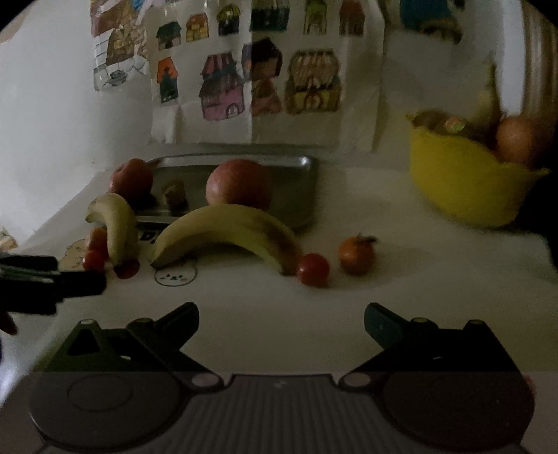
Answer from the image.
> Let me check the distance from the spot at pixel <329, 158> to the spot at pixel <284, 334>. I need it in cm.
31.1 centimetres
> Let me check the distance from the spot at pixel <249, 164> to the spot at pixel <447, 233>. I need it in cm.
22.4 centimetres
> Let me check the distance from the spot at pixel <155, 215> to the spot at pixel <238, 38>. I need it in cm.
28.3 centimetres
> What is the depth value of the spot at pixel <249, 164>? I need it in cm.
24.1 centimetres
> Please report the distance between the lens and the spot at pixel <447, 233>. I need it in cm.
24.4 centimetres
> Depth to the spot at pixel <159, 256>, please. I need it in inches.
8.2 inches
